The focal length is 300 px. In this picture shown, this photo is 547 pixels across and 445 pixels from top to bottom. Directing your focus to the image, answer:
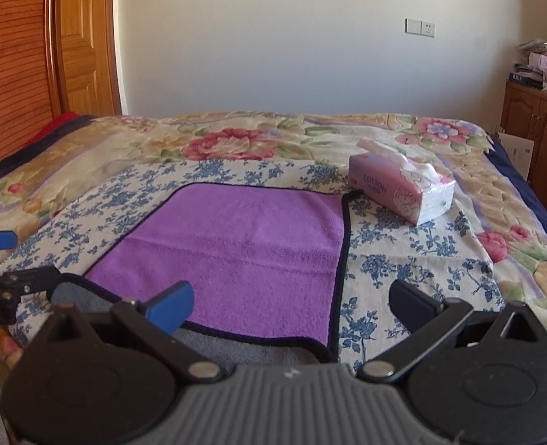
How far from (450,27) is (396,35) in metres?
0.332

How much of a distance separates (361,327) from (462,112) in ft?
5.611

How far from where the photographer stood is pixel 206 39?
1.523 m

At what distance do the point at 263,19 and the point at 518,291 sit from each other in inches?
67.54

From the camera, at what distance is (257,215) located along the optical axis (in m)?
0.414

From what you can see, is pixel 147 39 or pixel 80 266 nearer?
pixel 80 266

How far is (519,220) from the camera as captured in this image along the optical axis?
1.341 ft

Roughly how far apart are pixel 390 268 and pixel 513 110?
5.363ft

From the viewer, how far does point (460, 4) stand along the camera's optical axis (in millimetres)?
1051

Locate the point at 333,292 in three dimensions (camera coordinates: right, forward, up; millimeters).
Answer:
(59, 283, -69)

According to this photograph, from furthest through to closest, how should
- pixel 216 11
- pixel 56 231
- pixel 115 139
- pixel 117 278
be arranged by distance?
pixel 216 11 > pixel 115 139 > pixel 56 231 > pixel 117 278

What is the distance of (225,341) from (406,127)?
837 millimetres

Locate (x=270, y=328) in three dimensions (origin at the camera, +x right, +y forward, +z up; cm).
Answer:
(-0.3, 24.8, -9.3)

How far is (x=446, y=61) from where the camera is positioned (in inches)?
50.05

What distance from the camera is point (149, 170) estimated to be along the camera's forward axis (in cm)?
60.3

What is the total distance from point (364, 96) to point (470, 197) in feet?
4.062

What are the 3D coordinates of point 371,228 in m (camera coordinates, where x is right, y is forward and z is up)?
(0.132, 0.385, -0.008)

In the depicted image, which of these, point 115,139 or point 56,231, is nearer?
point 56,231

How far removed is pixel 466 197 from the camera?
18.63 inches

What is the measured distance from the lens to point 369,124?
83.5cm

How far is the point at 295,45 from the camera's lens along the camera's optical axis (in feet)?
4.765

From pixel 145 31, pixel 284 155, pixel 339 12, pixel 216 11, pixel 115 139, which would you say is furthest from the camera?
pixel 145 31

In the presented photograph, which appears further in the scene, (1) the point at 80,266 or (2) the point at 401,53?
(2) the point at 401,53
